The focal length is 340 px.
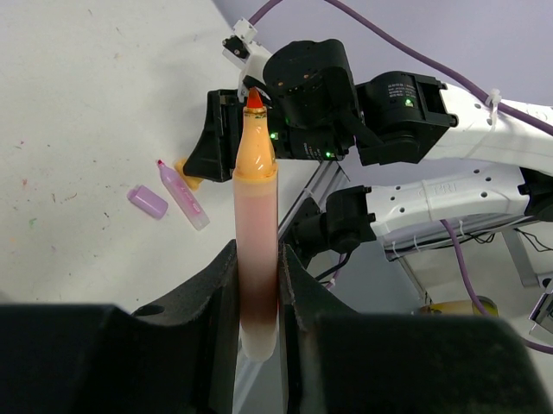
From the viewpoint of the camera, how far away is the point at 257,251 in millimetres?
112

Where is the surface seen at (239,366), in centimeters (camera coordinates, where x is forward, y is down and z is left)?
(8.9, 4.2, 0.9)

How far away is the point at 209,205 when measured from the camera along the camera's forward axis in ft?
1.56

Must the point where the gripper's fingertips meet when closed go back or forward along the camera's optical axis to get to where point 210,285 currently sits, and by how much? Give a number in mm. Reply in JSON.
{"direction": "back", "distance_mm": 55}

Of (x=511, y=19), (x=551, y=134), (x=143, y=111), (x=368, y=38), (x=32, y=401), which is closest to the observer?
(x=32, y=401)

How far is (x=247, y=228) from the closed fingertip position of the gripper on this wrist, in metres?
0.04

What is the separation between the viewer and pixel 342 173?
820 millimetres

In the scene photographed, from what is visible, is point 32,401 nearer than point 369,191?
Yes

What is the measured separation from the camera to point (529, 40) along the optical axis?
54.7 cm

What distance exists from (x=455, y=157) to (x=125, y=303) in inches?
14.65

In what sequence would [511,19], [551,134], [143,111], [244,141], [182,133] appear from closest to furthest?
[244,141] → [551,134] → [143,111] → [182,133] → [511,19]

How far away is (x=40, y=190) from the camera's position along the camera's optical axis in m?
0.32

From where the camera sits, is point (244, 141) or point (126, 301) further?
point (126, 301)

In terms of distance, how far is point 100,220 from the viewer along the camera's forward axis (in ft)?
1.17

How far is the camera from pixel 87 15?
430 millimetres

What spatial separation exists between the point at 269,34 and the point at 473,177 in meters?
0.50

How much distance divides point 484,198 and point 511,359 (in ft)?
1.52

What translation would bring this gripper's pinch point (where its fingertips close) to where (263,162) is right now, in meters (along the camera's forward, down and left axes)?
(-0.046, -0.032, -0.002)

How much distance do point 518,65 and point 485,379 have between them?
717 mm

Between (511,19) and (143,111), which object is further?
(511,19)

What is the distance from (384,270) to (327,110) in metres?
0.62

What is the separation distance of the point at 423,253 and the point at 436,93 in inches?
28.34

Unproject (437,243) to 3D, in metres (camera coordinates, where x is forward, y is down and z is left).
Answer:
(0.790, 0.081, -0.381)

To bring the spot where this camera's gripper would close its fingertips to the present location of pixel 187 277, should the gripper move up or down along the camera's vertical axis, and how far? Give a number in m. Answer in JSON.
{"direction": "down", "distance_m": 0.066}

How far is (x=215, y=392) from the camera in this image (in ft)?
0.22

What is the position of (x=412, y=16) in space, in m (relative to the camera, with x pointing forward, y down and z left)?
(0.593, -0.342, -0.243)

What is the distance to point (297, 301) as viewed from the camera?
8.3 centimetres
